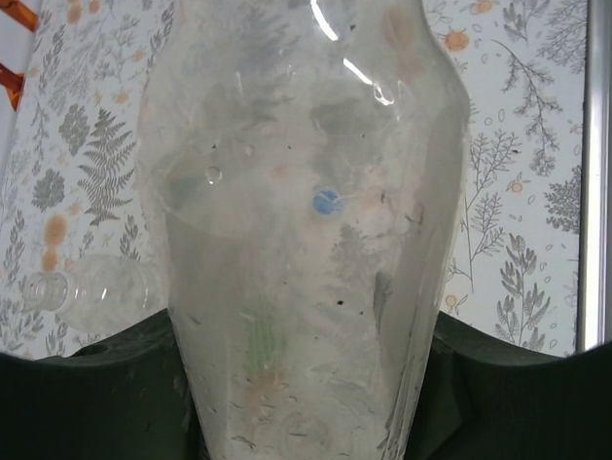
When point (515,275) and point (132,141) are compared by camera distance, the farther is point (132,141).
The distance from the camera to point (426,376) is 80 millimetres.
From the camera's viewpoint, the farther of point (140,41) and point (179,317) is point (140,41).
